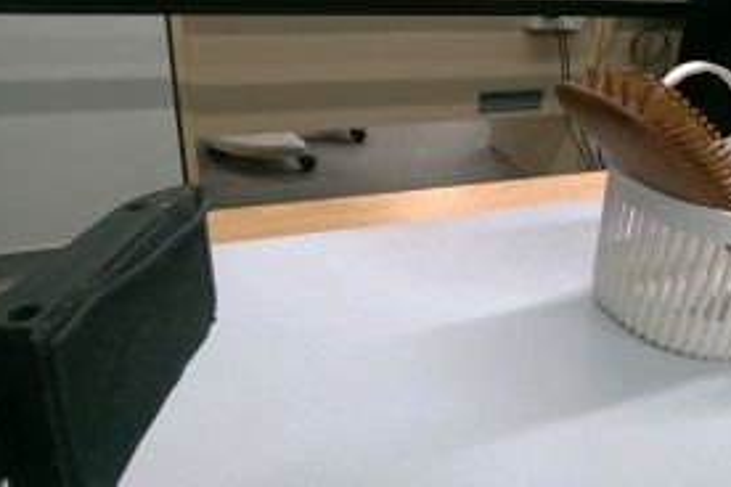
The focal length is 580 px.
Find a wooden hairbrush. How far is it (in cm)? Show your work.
Location: (660, 141)
Edge pixels: (590, 71), (729, 210)
Size in pixels = sqrt((729 - 590)**2 + (210 - 71)**2) = 197 px
True size ~ 10.2 cm
Distance from the camera = focal length * true size / size in pixels = 580 * 10.2 / 197 = 30.0 cm
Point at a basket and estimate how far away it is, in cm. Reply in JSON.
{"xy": [676, 247], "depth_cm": 31.9}
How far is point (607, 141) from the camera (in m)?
0.296
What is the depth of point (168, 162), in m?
1.390
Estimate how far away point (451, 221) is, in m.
0.483
